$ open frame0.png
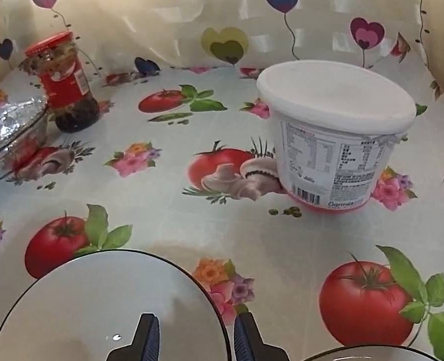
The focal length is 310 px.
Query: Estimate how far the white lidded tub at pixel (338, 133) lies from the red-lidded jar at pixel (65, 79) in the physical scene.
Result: about 325 millimetres
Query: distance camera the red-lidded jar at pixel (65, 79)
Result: about 339 millimetres
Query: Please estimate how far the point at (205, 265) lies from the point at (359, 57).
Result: about 378 millimetres
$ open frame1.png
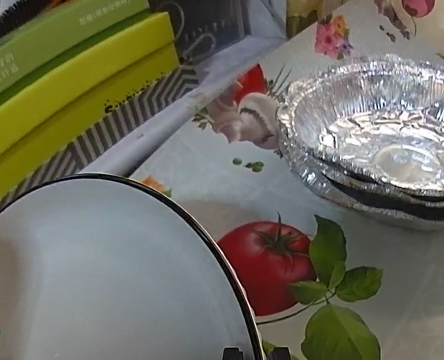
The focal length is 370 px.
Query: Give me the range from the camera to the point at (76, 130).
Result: about 345 millimetres
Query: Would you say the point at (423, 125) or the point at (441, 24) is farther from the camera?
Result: the point at (441, 24)
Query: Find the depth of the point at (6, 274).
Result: about 164 millimetres
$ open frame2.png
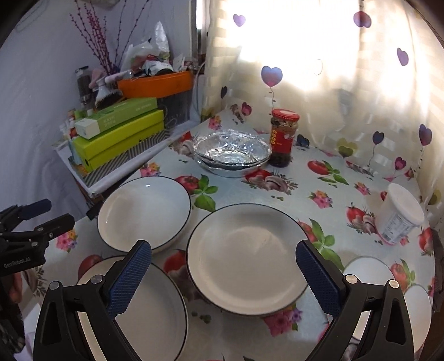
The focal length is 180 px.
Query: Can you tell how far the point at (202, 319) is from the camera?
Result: about 168 millimetres
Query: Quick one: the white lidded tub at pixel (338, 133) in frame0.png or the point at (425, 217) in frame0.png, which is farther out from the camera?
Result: the point at (425, 217) in frame0.png
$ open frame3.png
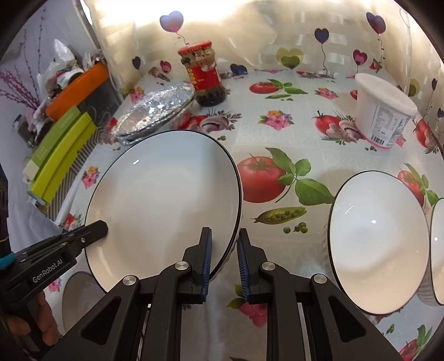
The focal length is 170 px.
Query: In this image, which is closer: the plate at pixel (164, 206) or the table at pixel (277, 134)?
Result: the plate
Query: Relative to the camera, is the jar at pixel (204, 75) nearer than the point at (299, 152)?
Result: nope
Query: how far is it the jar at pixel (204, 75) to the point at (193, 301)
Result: about 329 millimetres
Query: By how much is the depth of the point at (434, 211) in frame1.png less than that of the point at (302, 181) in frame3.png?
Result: 32 millimetres
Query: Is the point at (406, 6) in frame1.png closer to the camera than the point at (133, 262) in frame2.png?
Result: nope
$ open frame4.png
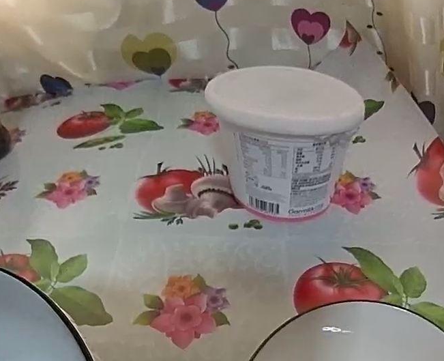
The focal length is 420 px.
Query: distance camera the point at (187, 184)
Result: about 368 millimetres
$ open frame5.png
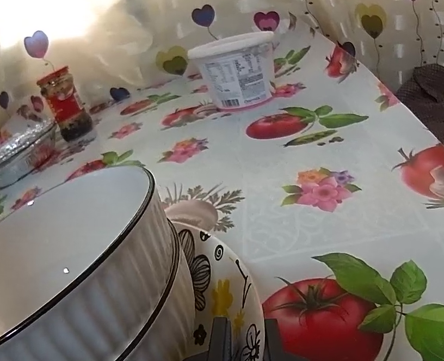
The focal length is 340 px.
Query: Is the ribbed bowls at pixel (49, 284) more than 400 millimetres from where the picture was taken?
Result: nope
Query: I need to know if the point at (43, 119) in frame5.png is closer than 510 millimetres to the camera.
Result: nope
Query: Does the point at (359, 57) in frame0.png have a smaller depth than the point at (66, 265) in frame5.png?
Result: nope
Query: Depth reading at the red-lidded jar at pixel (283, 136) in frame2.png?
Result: about 376 millimetres
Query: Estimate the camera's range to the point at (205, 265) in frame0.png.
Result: about 204 millimetres
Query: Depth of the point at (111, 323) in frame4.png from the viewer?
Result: about 246 millimetres
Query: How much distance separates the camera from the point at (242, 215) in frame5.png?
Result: about 246 millimetres
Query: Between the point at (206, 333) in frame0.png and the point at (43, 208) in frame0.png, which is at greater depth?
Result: the point at (43, 208) in frame0.png
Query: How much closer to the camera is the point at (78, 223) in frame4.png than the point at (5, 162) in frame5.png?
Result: 133 millimetres
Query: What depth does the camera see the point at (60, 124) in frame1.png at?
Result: about 329 millimetres
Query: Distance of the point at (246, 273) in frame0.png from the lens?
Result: about 197 millimetres
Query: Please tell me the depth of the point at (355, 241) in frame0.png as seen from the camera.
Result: about 209 millimetres
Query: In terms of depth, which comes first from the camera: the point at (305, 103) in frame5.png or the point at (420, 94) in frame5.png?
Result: the point at (305, 103) in frame5.png
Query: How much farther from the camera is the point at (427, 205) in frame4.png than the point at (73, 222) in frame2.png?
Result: 183 millimetres
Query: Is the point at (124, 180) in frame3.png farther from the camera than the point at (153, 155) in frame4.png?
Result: nope
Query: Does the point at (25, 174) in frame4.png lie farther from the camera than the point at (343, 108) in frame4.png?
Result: yep
